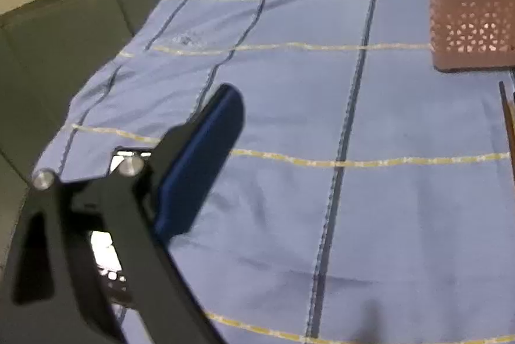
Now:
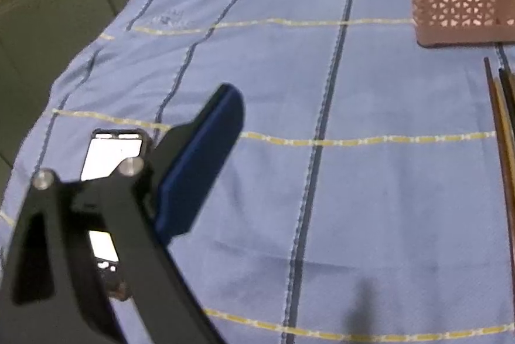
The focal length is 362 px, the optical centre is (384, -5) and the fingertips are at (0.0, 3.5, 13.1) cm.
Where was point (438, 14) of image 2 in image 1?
[455, 40]
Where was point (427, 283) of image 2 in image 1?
[445, 296]
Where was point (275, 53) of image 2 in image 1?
[297, 76]
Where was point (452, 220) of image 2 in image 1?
[469, 236]
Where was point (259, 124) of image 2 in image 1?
[282, 145]
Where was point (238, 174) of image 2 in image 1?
[262, 192]
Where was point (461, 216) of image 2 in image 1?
[477, 232]
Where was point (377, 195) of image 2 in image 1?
[396, 213]
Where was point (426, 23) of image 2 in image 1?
[443, 48]
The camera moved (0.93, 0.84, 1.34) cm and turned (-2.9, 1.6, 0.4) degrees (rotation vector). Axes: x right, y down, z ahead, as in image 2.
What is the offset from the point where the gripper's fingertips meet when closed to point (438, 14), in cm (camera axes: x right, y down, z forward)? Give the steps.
In image 1: (455, 40)
Lens distortion: small
Without the rotation = (455, 40) rotated by (2.9, -1.6, -0.4) degrees = (444, 21)
Shift in y = 21 − 14 = 7 px, too small to triangulate
Depth by eye ≈ 33.9 cm
Right of the camera = (x − centre x) × depth / focal length = (438 − 384) × 33.9 / 362 = 5.1 cm
Down from the camera = (y − centre y) × depth / focal length = (14 − (-5)) × 33.9 / 362 = 1.8 cm
From the fingertips = (right, down, depth) − fingertips = (5.1, 1.8, 33.9) − (0.0, 3.5, 13.1) = (5.1, -1.7, 20.8) cm
Would the fingertips close on that exact spot? no
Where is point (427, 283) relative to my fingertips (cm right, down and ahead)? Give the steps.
In image 1: (445, 296)
Lens distortion: too large to triangulate
Depth by eye ≈ 17.5 cm
Right of the camera ≈ 2.7 cm
Down from the camera ≈ 18.3 cm
From the fingertips = (right, down, depth) − fingertips = (2.7, 18.3, 17.5) − (0.0, 3.5, 13.1) = (2.7, 14.8, 4.4) cm
Would the fingertips close on that exact spot? no
